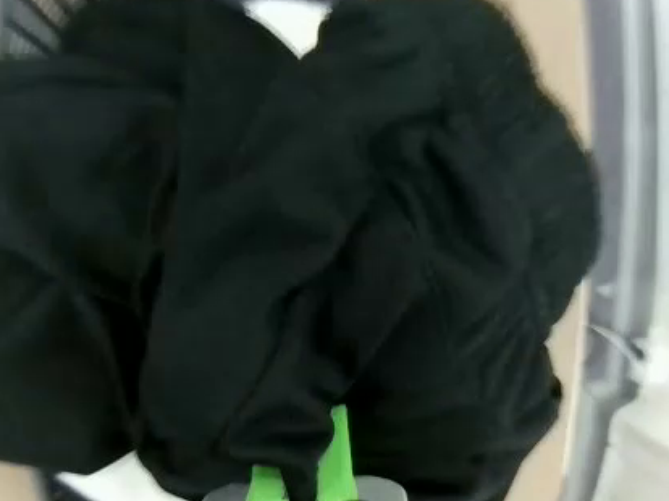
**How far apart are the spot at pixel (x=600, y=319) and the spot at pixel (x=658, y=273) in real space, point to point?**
0.22 meters

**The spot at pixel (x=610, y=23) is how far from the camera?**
1.45 meters

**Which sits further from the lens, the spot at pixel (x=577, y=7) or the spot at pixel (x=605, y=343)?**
the spot at pixel (x=605, y=343)

